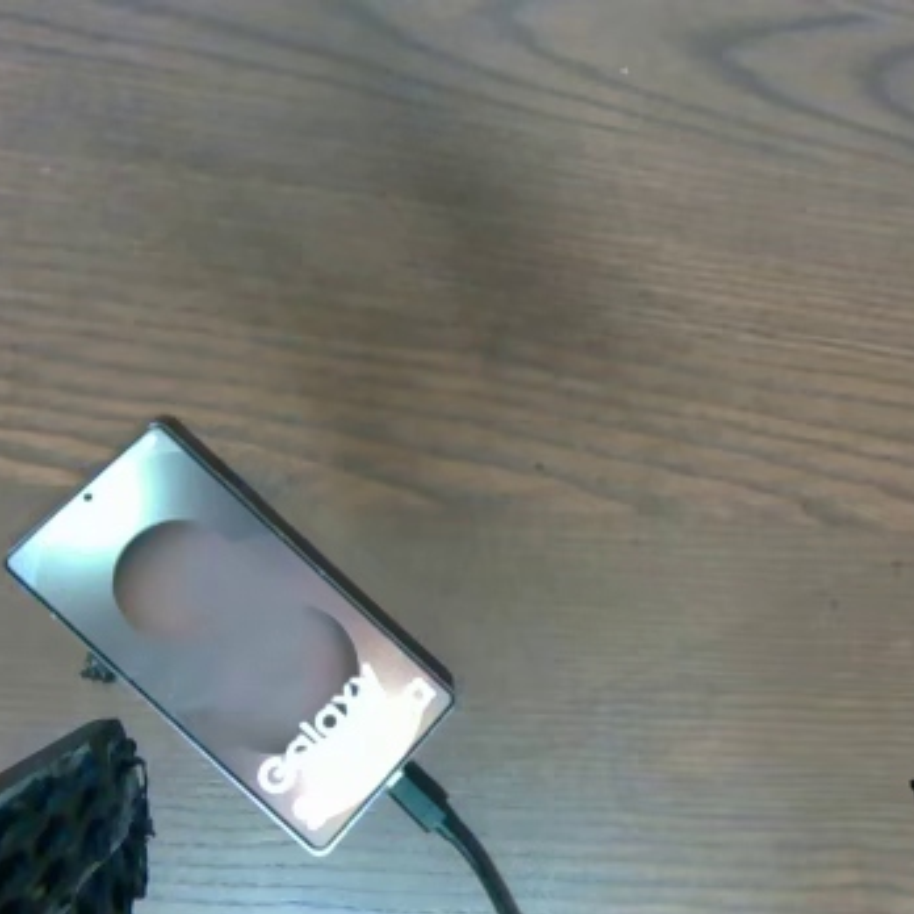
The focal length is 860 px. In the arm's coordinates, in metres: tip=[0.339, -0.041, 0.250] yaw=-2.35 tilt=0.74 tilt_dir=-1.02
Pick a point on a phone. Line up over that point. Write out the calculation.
Phone: at (166, 565)
Going straight down, the gripper lands at: (417, 721)
Offset right in the image ≈ -0.099 m
Offset up in the image ≈ 0.057 m
Image right, in the arm's axes = (cos(yaw), sin(yaw)) = (cos(-2.35), sin(-2.35)) = (-0.703, -0.711)
Image up, in the arm's axes = (-sin(yaw), cos(yaw)) = (0.711, -0.703)
Move = offset right · image right + offset up · image up = -0.099 · (-0.703, -0.711) + 0.057 · (0.711, -0.703) = (0.110, 0.030) m
Goal = tip + move = (0.339, -0.041) + (0.110, 0.030) = (0.449, -0.011) m
Length of the move = √(0.110² + 0.030²) = 0.114 m
Lined up before the move (within 0.02 m)? 0.114 ≥ 0.02, so no
